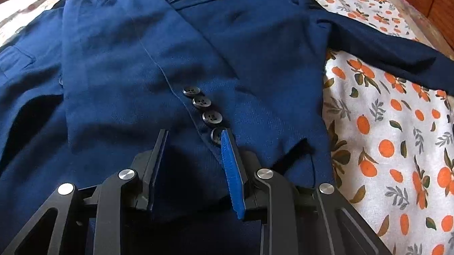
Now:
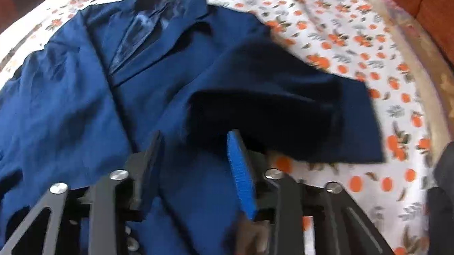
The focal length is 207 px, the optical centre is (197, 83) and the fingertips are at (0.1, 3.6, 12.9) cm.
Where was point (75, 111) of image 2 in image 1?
[135, 18]
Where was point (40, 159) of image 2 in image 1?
[89, 50]
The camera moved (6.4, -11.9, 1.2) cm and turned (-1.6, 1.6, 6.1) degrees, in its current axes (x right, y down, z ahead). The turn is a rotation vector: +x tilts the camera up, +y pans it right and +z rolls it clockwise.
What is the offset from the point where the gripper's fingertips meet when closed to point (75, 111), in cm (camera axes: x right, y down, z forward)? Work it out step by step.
Match in image 1: (135, 18)
Lens distortion: too large to triangulate
Depth ≈ 23.6 cm
Right of the camera ≈ -15.9 cm
Down from the camera ≈ 3.6 cm
Offset = (right, down, depth) - fingertips = (-15.9, 3.6, 23.6) - (0.1, 3.6, 12.9) = (-16.0, 0.0, 10.7) cm
Would closing now pinch that exact spot? no
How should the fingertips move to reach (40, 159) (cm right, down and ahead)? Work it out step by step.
Match in image 1: (89, 50)
Lens distortion: too large to triangulate
Depth ≈ 18.4 cm
Right of the camera ≈ -18.9 cm
Down from the camera ≈ 9.1 cm
Offset = (right, down, depth) - fingertips = (-18.9, 9.1, 18.4) - (0.1, 3.6, 12.9) = (-19.0, 5.5, 5.5) cm
Would closing now pinch that exact spot? no
